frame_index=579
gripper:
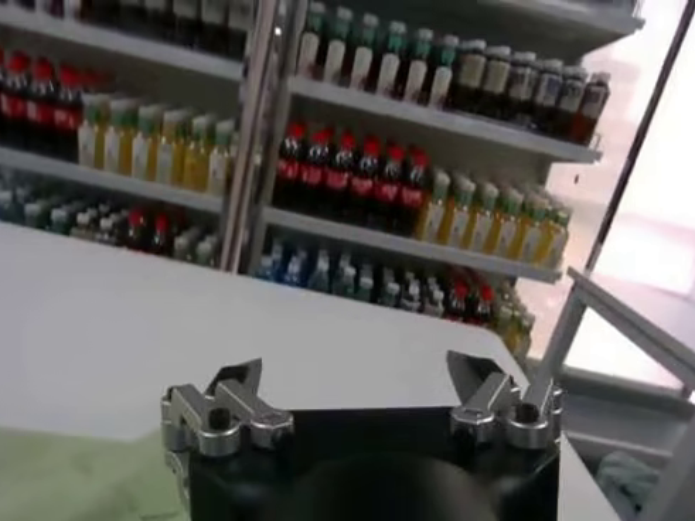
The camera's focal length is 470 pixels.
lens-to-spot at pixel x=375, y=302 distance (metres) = 1.43
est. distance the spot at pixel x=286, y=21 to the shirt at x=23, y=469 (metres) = 1.16
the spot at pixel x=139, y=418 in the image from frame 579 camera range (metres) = 0.34
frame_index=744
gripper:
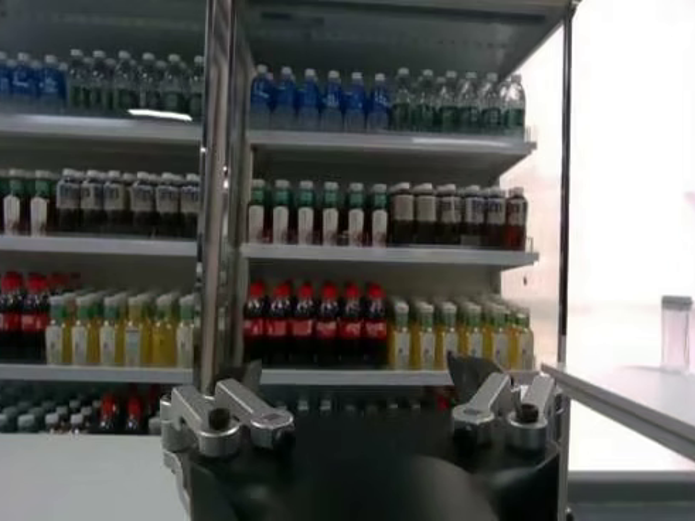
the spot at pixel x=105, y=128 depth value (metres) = 1.33
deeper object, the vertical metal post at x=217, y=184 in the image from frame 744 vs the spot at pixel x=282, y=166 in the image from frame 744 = spot at pixel x=282, y=166 in the image from frame 744
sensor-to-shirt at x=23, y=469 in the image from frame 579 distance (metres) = 0.27
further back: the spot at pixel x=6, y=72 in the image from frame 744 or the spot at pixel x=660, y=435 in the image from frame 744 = spot at pixel x=6, y=72 in the image from frame 744
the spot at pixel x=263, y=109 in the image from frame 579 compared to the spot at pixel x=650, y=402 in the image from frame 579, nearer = spot at pixel x=263, y=109 in the image from frame 579
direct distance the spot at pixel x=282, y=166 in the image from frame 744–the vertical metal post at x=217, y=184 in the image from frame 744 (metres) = 0.44
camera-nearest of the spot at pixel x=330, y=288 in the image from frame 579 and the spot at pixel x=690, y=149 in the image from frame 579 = spot at pixel x=330, y=288 in the image from frame 579
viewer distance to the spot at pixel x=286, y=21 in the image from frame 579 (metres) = 1.18
